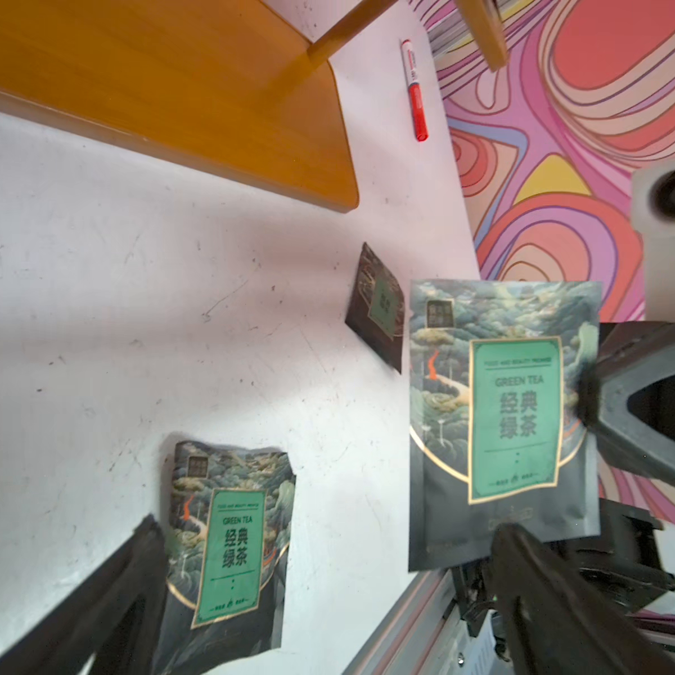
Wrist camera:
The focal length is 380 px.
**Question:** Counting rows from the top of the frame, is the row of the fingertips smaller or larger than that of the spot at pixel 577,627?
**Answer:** Smaller

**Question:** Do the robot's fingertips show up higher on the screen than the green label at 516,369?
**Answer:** No

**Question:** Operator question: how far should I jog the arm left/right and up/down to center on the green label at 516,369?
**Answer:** Right 6.3 cm; up 2.1 cm

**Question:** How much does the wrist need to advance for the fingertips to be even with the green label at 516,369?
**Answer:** 4.5 cm

